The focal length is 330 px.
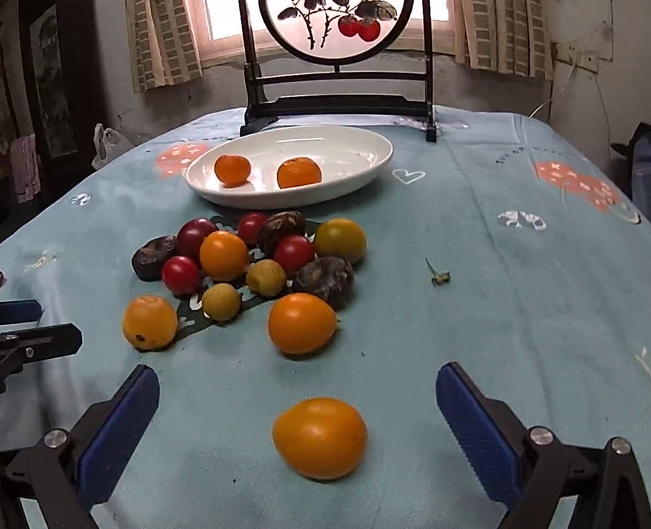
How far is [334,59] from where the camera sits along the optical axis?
21.05 inches

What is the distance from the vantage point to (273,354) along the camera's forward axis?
19.4cm

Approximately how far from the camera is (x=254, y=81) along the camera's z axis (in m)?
0.579

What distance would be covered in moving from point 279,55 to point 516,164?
1.062 m

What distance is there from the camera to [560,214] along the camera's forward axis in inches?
11.27

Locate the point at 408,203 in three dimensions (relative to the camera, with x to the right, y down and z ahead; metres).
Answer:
(0.087, -0.063, 0.335)

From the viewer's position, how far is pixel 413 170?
409mm

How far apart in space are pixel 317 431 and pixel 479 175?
358 mm

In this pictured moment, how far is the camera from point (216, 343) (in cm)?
20.2

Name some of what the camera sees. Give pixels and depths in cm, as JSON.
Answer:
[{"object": "black stand", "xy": [336, 27], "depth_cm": 49.4}, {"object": "white oval plate", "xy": [358, 157], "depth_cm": 43.1}, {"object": "lone orange-yellow fruit", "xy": [320, 437], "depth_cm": 12.1}, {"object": "small green stem", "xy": [439, 276], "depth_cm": 23.5}]

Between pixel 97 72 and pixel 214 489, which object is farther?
pixel 97 72

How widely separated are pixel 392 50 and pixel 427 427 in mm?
1210

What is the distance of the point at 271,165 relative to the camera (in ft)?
1.435

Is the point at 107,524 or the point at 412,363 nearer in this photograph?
the point at 107,524

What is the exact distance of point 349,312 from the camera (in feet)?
0.713

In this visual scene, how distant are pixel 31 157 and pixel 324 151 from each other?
6.353ft

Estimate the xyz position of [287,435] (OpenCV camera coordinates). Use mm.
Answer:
(-15, 72, 127)

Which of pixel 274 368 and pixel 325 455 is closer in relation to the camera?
pixel 325 455
